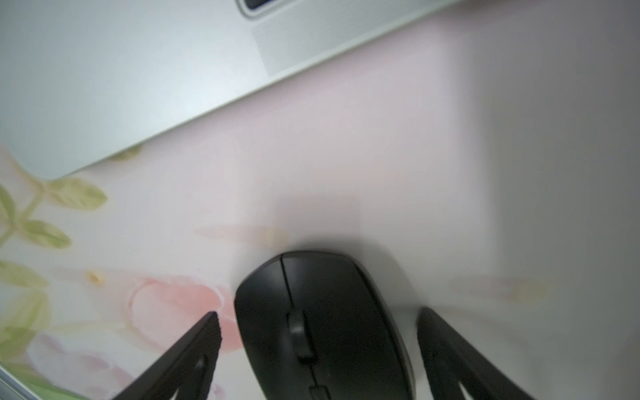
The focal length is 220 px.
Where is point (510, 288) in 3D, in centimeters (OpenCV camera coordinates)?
(7.3, 3.3, 8.5)

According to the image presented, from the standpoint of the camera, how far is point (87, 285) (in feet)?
0.373

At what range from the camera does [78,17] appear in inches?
2.41

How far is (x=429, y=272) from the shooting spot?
8.6 cm

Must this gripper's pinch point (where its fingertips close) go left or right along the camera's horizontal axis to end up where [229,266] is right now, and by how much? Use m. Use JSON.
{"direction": "left", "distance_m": 0.038}

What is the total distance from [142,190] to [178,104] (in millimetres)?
42

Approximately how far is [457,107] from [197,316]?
137 mm

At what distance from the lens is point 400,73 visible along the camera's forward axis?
0.204ft

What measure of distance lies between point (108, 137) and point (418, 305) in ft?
0.417

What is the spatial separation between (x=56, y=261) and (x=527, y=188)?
0.655 ft

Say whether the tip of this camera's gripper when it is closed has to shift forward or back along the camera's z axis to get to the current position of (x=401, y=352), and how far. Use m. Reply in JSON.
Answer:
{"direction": "back", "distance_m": 0.022}

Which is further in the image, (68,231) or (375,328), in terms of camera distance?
(68,231)

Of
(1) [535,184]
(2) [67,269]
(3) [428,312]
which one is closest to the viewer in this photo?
(1) [535,184]

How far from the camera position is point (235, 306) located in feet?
0.270

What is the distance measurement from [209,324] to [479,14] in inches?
4.94

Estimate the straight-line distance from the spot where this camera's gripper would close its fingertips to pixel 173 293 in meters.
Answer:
0.071

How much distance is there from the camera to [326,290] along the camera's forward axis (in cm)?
7.2

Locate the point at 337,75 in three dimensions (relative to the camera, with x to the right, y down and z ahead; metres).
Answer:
(0.006, -0.032, 0.064)

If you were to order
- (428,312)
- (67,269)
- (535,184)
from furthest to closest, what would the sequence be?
(67,269), (428,312), (535,184)

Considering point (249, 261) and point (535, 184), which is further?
point (249, 261)

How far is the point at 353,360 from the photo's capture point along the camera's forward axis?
0.238ft

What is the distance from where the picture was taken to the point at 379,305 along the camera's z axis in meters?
0.071

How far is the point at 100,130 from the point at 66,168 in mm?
21

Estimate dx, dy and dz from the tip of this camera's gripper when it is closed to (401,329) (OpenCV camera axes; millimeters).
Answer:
(37, 5, 4)

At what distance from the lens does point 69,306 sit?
0.123 meters

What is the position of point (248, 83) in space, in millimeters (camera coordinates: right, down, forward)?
(-19, -28, 61)

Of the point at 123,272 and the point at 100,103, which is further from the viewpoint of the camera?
the point at 123,272
